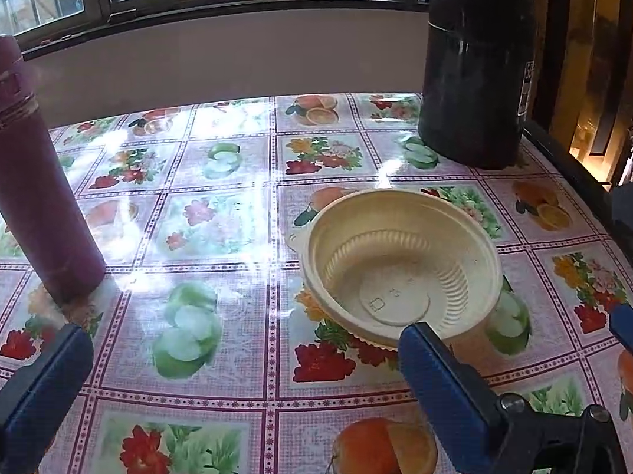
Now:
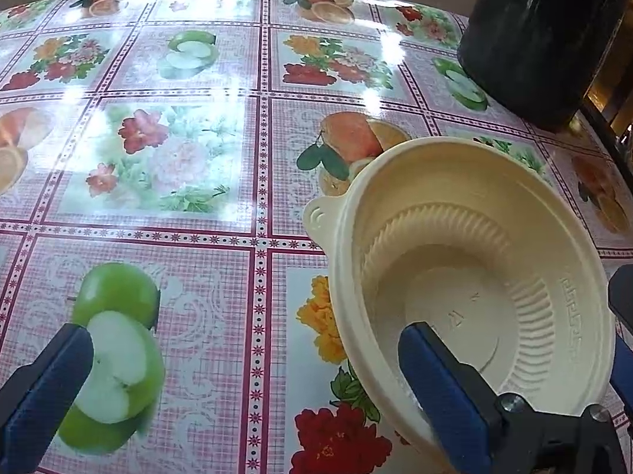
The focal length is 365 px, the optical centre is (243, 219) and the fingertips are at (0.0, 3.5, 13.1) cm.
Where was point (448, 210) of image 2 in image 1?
[384, 233]
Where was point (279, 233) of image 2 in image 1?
[284, 260]
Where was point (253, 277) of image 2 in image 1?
[269, 282]
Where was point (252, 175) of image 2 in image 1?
[267, 232]
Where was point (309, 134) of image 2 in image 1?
[302, 205]
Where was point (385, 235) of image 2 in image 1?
[341, 252]
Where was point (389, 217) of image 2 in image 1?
[342, 241]
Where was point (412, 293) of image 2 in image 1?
[366, 282]
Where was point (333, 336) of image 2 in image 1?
[315, 307]
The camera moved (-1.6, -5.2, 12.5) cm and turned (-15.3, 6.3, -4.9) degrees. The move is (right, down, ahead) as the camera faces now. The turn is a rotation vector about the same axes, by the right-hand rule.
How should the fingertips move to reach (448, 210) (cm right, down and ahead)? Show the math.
In image 1: (384, 233)
Lens distortion: too large to triangulate
Depth ≈ 16.1 cm
Right of the camera ≈ 10.2 cm
Down from the camera ≈ -0.5 cm
From the fingertips = (right, down, depth) − fingertips = (10.2, -0.5, 16.1) − (0.0, 3.5, 13.1) = (10.2, -4.0, 3.0) cm
If I closed now, would that point be between the fingertips? no
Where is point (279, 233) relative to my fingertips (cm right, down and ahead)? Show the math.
In image 1: (284, 260)
Lens distortion: small
With the camera's turn undone = (284, 260) rotated by (15.3, -6.3, 4.9) degrees = (244, 164)
Parallax in y = 164 − 233 = -69 px
Pixels from centre = 164 − 219 = -55 px
Depth = (focal length × move down − pixels from centre × move ahead) / parallax = (365 × (-5.2) − (-55) × 12.5) / (-69) = (-1898 − (-687.5)) / (-69) = -1210.5 / (-69) = 17.5 cm
Right of the camera = (x − centre x) × depth / focal length = (279 − 243) × 17.5 / 365 = 1.7 cm
Down from the camera = (y − centre y) × depth / focal length = (233 − 219) × 17.5 / 365 = 0.7 cm
From the fingertips = (right, down, depth) − fingertips = (1.7, 0.7, 17.5) − (0.0, 3.5, 13.1) = (1.7, -2.8, 4.4) cm
If I closed now, would that point be between the fingertips? no
